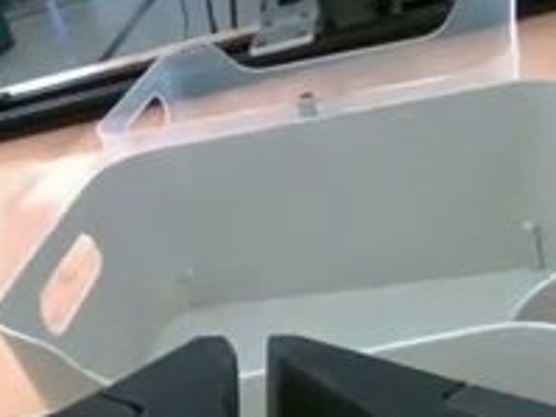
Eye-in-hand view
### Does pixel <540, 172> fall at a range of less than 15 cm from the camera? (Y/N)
N

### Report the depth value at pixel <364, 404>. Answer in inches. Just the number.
2.9

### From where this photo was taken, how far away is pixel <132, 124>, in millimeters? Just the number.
481

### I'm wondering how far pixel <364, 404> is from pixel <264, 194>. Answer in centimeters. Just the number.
32.5

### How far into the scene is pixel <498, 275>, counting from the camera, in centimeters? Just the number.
39.1

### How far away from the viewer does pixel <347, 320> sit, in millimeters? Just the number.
387

